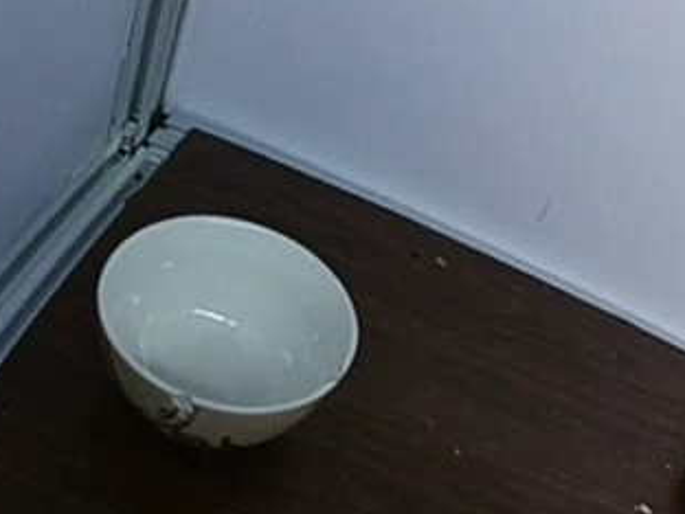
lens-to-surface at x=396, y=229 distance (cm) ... 51.4
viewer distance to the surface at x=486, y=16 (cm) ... 46.9
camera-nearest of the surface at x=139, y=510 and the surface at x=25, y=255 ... surface at x=139, y=510
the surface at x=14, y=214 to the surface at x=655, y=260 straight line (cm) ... 45.2
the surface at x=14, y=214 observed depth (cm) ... 41.8
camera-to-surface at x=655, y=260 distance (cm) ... 53.3
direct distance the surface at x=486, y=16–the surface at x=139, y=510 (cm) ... 36.5
